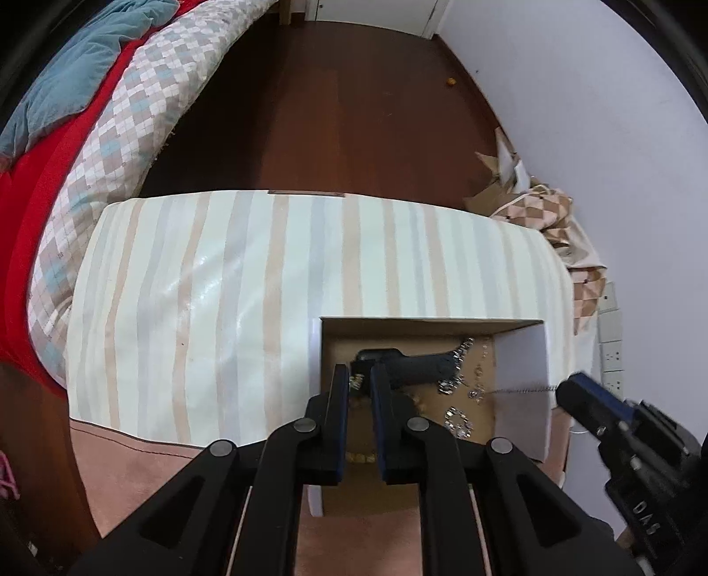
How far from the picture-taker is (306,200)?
0.231m

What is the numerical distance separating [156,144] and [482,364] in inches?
19.03

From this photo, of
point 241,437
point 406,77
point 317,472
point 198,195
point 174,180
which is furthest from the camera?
point 406,77

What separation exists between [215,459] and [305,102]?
3.610 feet

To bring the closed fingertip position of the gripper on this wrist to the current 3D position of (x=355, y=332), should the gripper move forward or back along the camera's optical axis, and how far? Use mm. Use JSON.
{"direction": "forward", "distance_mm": 59}

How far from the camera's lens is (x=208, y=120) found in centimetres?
71.4

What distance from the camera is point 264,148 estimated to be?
2.384ft

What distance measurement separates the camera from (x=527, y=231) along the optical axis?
10.99 inches

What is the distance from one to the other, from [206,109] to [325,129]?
0.491 m

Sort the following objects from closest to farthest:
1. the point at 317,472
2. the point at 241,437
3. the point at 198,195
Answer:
the point at 317,472
the point at 241,437
the point at 198,195

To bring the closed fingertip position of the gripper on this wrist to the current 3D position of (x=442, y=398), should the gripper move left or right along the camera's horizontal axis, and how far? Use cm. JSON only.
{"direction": "right", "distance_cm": 7.3}

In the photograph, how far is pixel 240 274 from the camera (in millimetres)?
204

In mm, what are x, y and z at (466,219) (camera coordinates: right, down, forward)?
(116, -86, 261)

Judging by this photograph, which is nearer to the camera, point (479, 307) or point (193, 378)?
point (193, 378)

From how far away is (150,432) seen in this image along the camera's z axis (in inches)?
6.19

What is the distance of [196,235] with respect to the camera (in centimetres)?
20.4

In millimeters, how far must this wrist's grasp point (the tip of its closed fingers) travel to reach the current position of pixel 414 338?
100

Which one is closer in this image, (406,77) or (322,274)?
(322,274)

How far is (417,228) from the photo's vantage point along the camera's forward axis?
0.245 m

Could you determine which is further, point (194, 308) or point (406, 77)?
point (406, 77)

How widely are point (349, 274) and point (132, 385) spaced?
0.701 feet

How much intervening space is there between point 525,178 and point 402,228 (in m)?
0.674

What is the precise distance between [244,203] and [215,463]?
0.217m

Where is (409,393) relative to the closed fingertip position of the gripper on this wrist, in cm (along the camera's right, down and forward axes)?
(4.3, 3.9, 7.5)

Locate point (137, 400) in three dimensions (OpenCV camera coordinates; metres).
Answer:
(-0.184, 0.084, 0.161)

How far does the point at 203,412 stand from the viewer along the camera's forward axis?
174 millimetres

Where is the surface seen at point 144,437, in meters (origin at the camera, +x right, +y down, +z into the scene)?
(-0.178, 0.115, 0.154)
